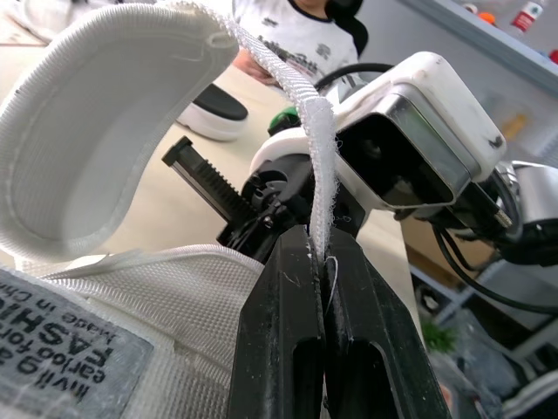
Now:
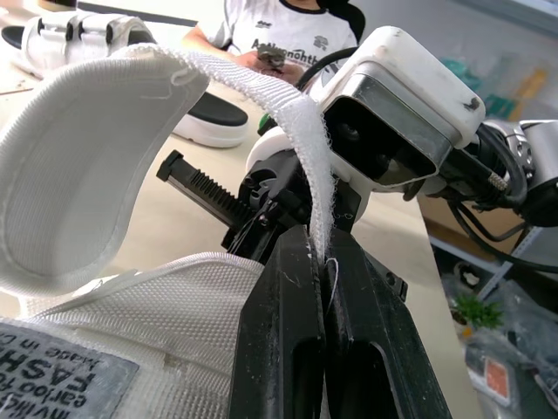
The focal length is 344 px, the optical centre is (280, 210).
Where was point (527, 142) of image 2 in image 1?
[517, 182]
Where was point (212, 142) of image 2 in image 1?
[210, 133]
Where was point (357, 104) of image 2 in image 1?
[390, 123]
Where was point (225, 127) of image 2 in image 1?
[224, 120]
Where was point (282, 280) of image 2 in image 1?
on the gripper
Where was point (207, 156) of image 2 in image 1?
[204, 146]
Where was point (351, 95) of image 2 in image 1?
[386, 114]
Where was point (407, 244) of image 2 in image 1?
[387, 263]
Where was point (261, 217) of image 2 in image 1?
[267, 219]
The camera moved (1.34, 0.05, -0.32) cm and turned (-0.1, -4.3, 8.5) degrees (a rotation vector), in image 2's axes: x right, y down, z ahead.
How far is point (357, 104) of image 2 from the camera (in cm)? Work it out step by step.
In image 1: (390, 123)
Lens distortion: small
With the camera's turn undone = (390, 123) rotated by (0.1, 4.3, -8.5) degrees = (404, 102)
Disparity in x = 404 - 357 = 47 px
Pixels from centre = 404 - 280 = 124 px
Depth = (focal length * move right - pixels from centre * move ahead) / disparity = (344 * 1.34 - 124 * (-0.32)) / 47 = (460.96 - (-39.68)) / 47 = 500.64 / 47 = 10.7 cm
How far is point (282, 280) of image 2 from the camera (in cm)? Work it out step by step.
In image 1: it moves with the camera, so can't triangulate
Depth ~ 6.8 cm
